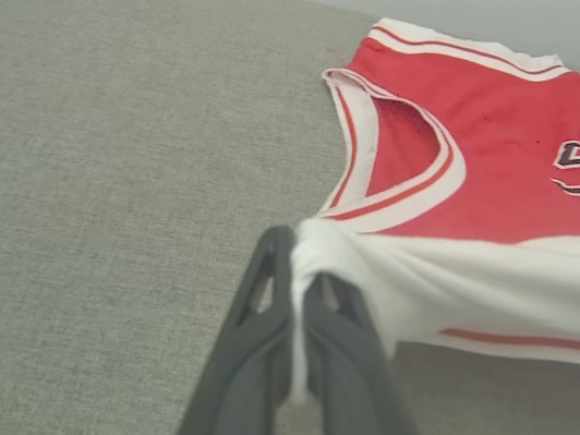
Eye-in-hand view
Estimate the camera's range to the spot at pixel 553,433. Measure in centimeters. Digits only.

22.8

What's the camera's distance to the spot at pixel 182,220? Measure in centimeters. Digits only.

26.5

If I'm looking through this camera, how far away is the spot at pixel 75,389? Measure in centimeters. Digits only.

21.0

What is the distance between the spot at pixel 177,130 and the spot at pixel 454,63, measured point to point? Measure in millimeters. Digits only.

214

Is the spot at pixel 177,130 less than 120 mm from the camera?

no

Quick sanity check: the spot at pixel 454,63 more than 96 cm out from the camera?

no

